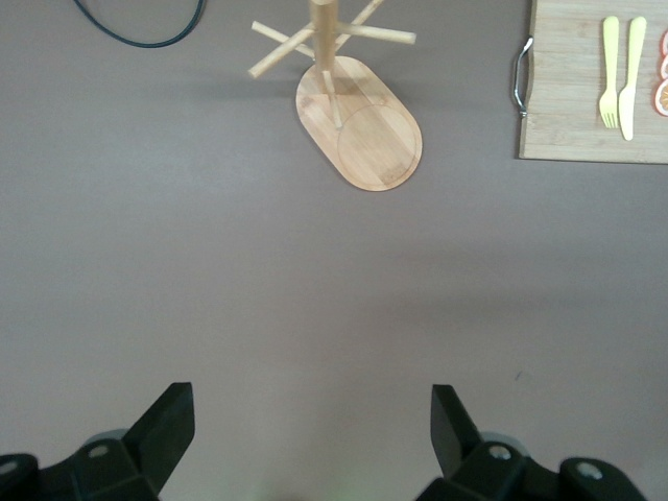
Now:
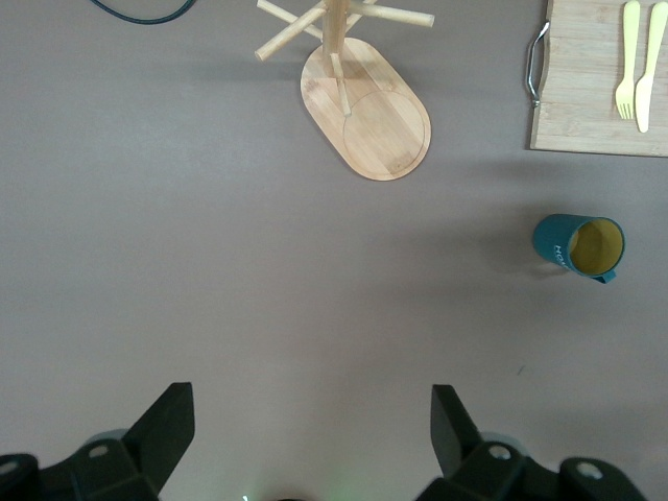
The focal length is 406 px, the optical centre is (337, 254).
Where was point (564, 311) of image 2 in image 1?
[558, 316]
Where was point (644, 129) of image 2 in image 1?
[629, 137]
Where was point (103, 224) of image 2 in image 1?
[108, 238]
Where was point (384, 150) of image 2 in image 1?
[377, 162]
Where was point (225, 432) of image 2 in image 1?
[227, 441]
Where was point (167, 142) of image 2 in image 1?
[169, 158]
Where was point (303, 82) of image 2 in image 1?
[298, 99]
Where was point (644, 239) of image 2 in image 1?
[635, 244]
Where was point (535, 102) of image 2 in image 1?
[523, 113]
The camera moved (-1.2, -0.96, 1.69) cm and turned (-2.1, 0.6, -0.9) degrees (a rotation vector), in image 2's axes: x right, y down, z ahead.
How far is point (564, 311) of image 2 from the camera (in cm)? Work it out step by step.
Same point in image 1: (558, 316)
Lens distortion: small
Without the rotation = (558, 316) rotated by (2.1, -0.6, 0.9) degrees = (551, 304)
Shift in x = 551 − 564 = -13 px
Pixels from centre = 551 − 337 = 214 px
Depth = (focal length × move right − pixels from centre × move ahead) ÷ shift = (406 × (-1.2) − 214 × 1.69) ÷ (-13) = (-487.2 − 361.66) ÷ (-13) = -848.86 ÷ (-13) = 65.3 cm
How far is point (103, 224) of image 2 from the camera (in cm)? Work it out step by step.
Same point in image 1: (108, 238)
Lens distortion: small
Without the rotation = (108, 238) rotated by (2.1, -0.6, 0.9) degrees = (102, 219)
Shift in y = 219 − 224 = -5 px, too small to triangulate
Depth by eye ≈ 60.5 cm
